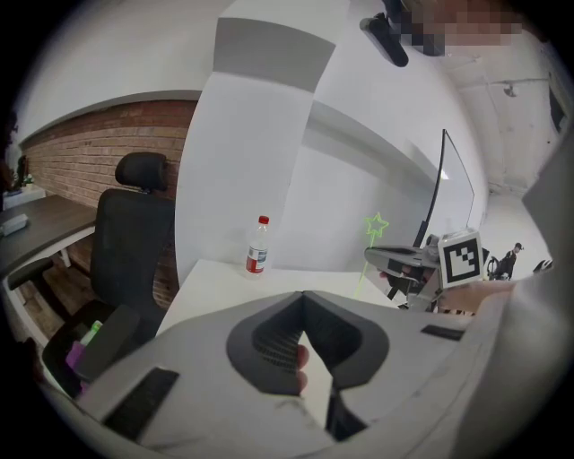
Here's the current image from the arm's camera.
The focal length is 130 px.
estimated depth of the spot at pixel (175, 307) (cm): 25.2
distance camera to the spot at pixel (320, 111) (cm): 45.8
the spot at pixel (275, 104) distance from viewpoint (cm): 35.9
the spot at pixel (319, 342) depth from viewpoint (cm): 8.0
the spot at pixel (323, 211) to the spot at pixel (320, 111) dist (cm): 46.9
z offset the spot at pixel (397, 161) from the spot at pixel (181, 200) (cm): 25.4
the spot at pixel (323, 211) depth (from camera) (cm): 69.7
